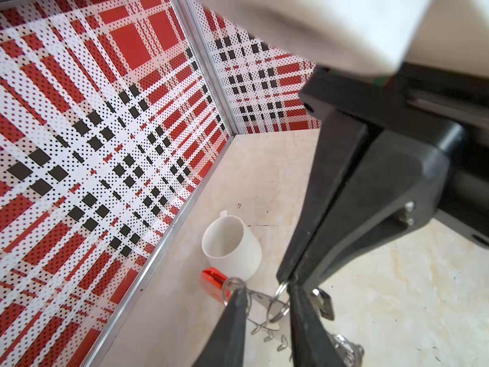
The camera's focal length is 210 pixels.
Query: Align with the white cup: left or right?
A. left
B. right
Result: A. left
